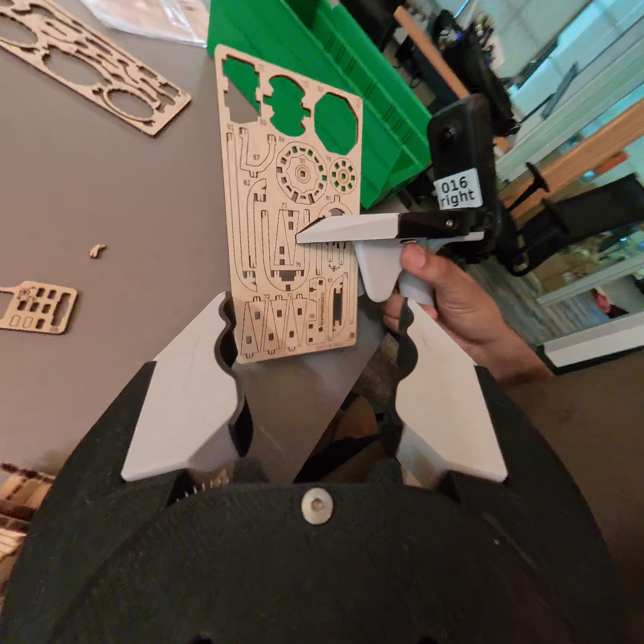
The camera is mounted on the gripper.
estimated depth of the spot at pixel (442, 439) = 6.6 cm
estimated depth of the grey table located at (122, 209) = 19.5 cm
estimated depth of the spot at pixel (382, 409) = 108.7 cm
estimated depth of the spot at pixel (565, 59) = 420.6 cm
